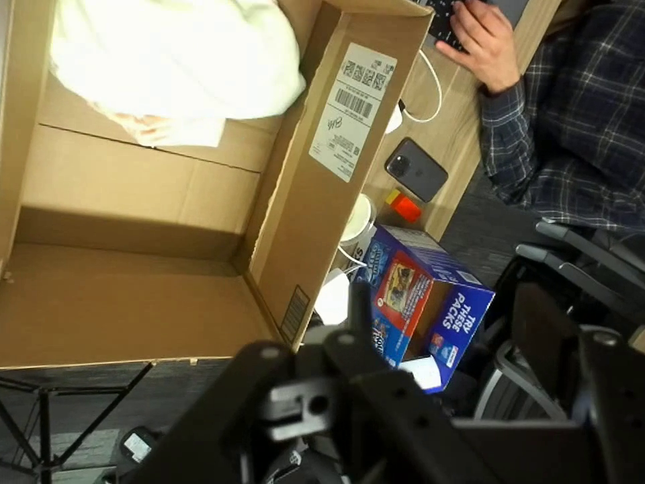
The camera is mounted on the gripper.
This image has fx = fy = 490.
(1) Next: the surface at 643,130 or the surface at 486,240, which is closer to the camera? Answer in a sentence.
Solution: I'd say the surface at 643,130.
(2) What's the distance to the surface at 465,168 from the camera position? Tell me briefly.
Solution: 1014 mm, roughly.
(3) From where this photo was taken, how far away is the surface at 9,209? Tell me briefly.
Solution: Estimated at 523 mm.
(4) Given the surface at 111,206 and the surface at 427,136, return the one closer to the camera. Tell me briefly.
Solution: the surface at 111,206
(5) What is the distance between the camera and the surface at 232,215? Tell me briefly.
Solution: Roughly 822 mm.
